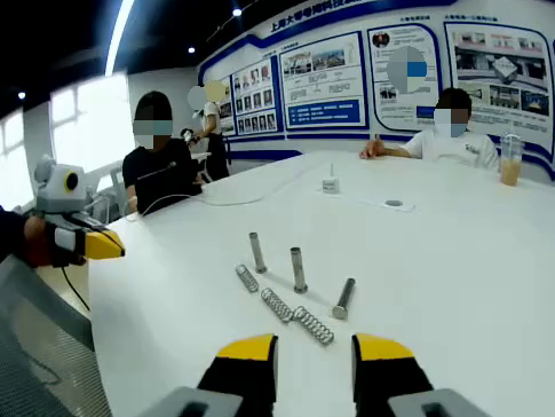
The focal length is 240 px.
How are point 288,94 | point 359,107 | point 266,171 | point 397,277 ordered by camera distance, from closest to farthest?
1. point 397,277
2. point 266,171
3. point 359,107
4. point 288,94

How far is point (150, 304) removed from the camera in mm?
289

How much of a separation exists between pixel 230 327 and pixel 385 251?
9.47 inches

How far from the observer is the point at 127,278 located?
35.7cm

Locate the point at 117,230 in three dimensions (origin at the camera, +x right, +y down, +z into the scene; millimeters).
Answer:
(-486, 57, 606)

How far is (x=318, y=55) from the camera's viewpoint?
7.551ft

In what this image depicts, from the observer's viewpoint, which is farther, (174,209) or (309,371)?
(174,209)

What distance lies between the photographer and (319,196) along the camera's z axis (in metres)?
0.60

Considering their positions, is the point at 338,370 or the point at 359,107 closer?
the point at 338,370

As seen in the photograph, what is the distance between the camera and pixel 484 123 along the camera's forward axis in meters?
1.33

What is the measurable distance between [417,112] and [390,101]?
0.28 meters

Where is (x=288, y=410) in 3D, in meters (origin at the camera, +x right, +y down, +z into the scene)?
(0.002, 0.157, 0.139)

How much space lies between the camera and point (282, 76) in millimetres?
2804

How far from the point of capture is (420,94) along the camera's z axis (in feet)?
5.53

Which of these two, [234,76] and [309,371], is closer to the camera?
[309,371]

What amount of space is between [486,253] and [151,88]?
5.29m

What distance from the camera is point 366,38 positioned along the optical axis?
5.983 ft

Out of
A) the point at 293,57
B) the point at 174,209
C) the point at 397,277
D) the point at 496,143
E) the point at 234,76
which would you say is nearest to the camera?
the point at 397,277

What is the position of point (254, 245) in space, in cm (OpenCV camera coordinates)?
(-3.1, 4.9, 31.7)

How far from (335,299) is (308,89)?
2785 millimetres

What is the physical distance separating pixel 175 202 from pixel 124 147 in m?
4.26

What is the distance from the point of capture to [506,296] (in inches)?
6.93

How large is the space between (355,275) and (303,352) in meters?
0.13
